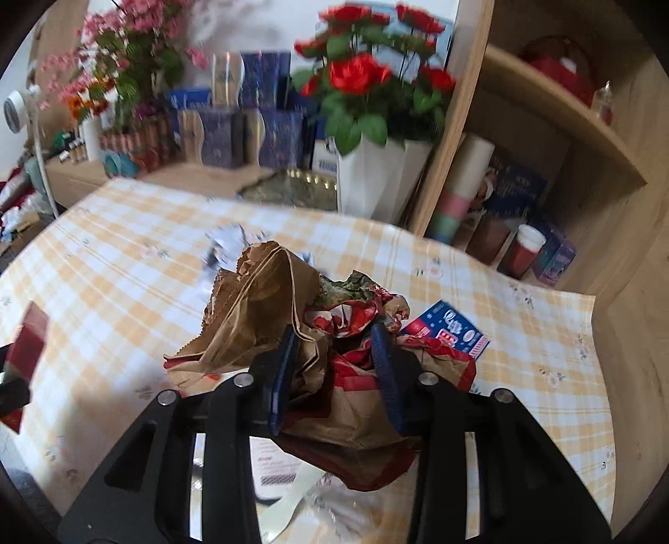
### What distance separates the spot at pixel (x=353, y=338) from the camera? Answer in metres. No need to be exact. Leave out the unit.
0.11

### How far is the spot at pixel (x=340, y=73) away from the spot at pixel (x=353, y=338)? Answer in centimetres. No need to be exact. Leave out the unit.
31

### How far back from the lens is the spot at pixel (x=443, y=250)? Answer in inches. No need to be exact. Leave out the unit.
16

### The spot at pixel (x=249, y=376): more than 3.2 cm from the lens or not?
Yes.

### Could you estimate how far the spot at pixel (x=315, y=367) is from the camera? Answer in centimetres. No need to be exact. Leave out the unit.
9

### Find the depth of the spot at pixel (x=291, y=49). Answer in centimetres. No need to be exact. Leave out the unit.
54

